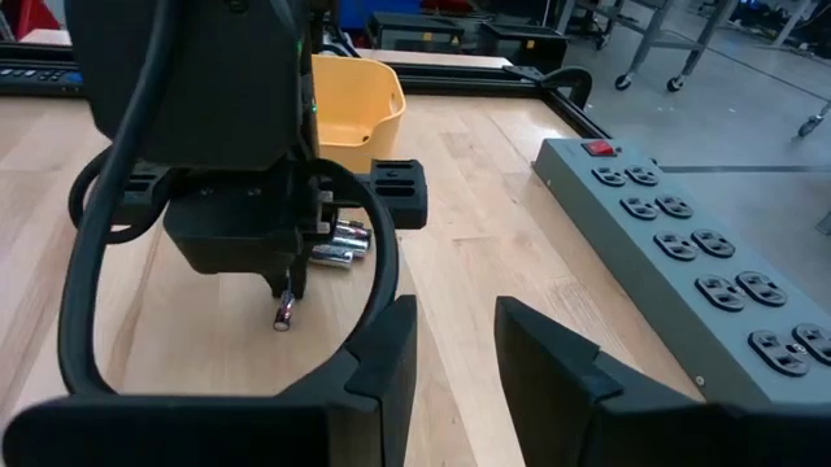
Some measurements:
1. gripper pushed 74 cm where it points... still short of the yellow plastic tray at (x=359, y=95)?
no
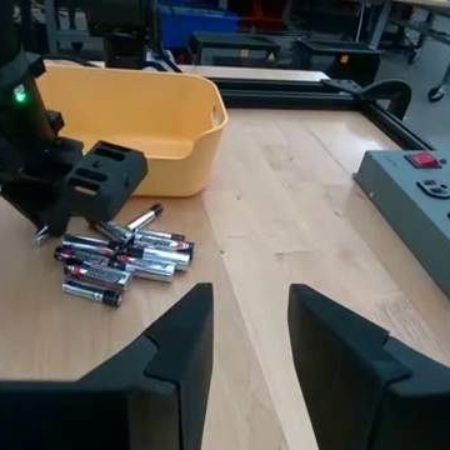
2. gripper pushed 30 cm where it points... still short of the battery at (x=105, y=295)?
no
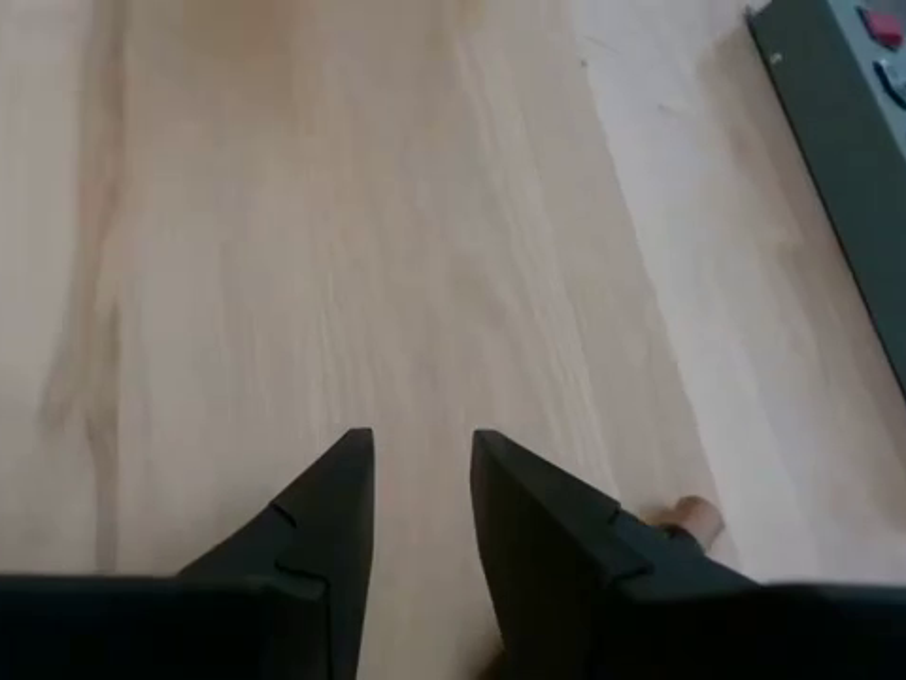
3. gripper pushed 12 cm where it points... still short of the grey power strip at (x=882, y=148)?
yes
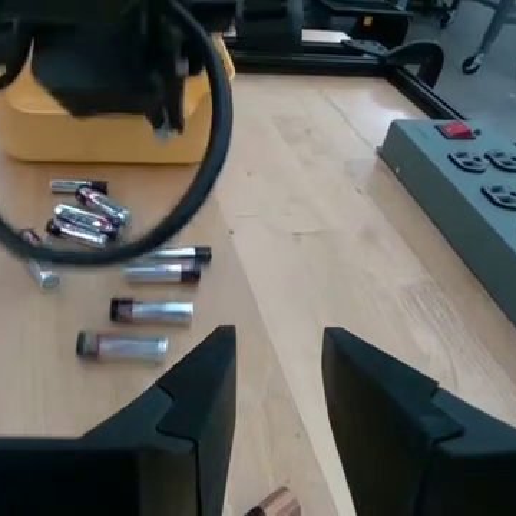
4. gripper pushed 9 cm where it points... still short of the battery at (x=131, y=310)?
yes
